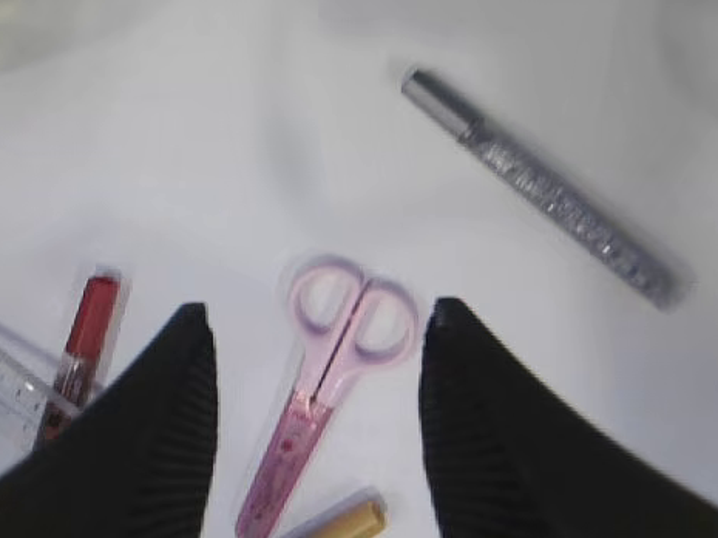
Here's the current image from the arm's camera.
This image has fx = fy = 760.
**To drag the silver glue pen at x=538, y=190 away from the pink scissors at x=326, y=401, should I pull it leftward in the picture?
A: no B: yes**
A

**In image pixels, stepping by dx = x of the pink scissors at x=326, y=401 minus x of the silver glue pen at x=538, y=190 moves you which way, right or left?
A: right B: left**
B

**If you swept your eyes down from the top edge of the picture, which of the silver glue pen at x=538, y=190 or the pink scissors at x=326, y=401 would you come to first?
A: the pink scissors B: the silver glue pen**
B

